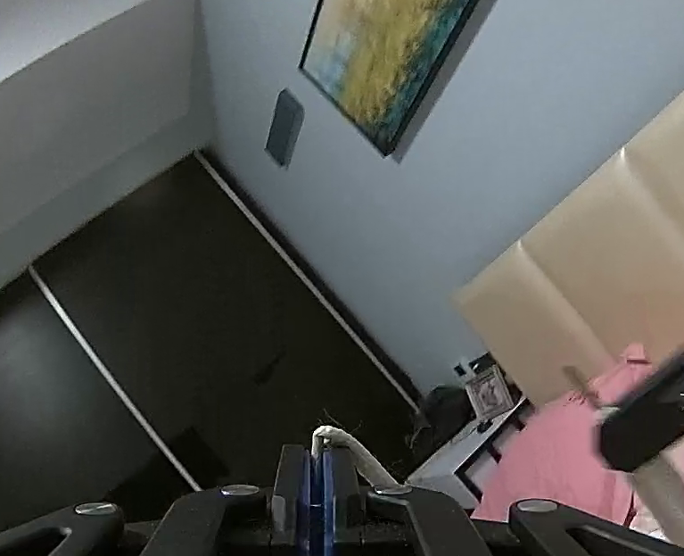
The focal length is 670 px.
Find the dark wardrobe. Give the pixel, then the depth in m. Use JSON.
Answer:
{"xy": [157, 367], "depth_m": 2.607}

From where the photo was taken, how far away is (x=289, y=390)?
268.0 centimetres

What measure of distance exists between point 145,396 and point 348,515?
8.543 feet

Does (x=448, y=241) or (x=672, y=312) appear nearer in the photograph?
(x=672, y=312)

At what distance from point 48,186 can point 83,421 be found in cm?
97.6

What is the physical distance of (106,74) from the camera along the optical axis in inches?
89.14

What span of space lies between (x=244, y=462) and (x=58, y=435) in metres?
0.754

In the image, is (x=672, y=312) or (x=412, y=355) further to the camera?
(x=412, y=355)

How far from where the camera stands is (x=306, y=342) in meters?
2.769

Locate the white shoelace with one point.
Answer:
(327, 433)

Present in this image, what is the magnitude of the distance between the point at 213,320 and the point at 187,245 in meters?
0.353

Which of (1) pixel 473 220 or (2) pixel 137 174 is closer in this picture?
(1) pixel 473 220

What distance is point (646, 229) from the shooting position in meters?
1.250

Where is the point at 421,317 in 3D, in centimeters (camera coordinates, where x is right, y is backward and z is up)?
(28.9, -243.6, -14.2)

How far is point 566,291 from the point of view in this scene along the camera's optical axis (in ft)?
5.117

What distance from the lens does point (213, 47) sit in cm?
240.8

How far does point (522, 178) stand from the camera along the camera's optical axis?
159.1 centimetres

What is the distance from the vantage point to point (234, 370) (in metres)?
2.667

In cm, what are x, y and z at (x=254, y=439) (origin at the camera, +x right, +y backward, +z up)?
(-34.3, -258.0, -63.4)
